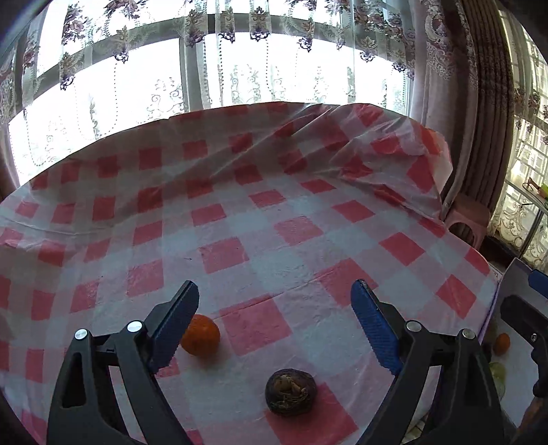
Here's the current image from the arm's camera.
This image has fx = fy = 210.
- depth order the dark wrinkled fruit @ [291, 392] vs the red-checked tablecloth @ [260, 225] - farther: the red-checked tablecloth
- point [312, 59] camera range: 54.9 cm
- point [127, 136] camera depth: 38.5 cm
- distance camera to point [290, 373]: 13.1 cm
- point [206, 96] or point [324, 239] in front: point [324, 239]
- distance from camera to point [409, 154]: 31.2 cm
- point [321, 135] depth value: 46.6 cm
